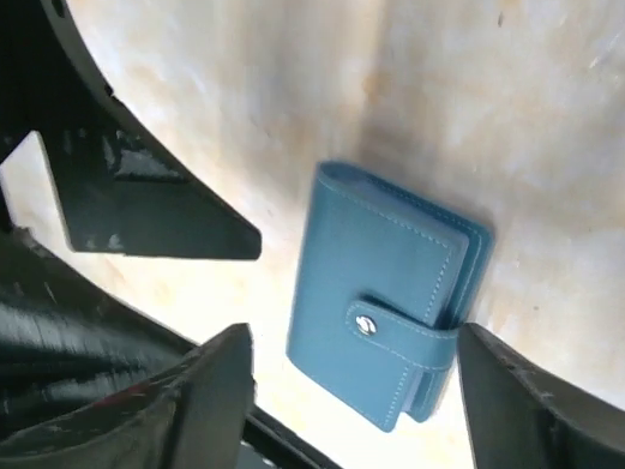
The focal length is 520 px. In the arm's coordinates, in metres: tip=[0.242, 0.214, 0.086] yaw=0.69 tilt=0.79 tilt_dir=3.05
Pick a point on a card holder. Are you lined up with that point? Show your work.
Card holder: at (388, 294)
Where the gripper would land if lowered straight down: (442, 276)
Error right in the image ≈ -0.024 m
Error up in the image ≈ -0.013 m
Image right, in the arm's axes = (cos(yaw), sin(yaw)) = (cos(0.69), sin(0.69)) = (0.771, 0.637)
Image up, in the arm's axes = (-sin(yaw), cos(yaw)) = (-0.637, 0.771)
Move = error right × image right + error up × image up = -0.024 × (0.771, 0.637) + (-0.013) × (-0.637, 0.771) = (-0.010, -0.025) m
Goal = tip + move = (0.242, 0.214) + (-0.010, -0.025) = (0.232, 0.189) m
Distance to move = √((-0.010)² + (-0.025)²) = 0.027 m
Lined up (within 0.02 m)? 0.027 ≥ 0.02, so no
